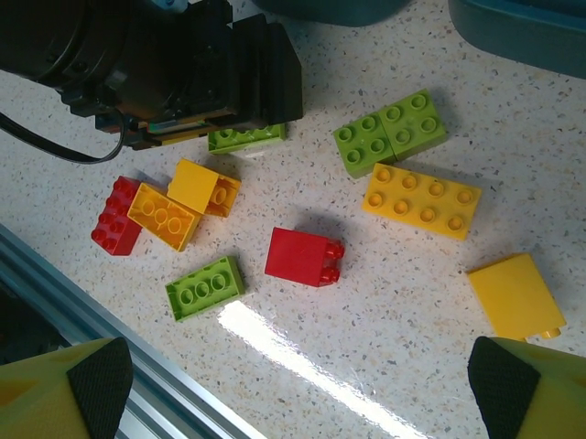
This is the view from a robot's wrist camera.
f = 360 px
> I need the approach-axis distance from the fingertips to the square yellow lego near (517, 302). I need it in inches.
3.0 in
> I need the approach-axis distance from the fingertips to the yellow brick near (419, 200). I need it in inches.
5.1 in
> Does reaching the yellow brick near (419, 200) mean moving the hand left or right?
right
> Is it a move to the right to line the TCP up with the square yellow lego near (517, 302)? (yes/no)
yes
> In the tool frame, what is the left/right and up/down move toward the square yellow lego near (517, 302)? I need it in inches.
right by 4.4 in and down by 1.7 in
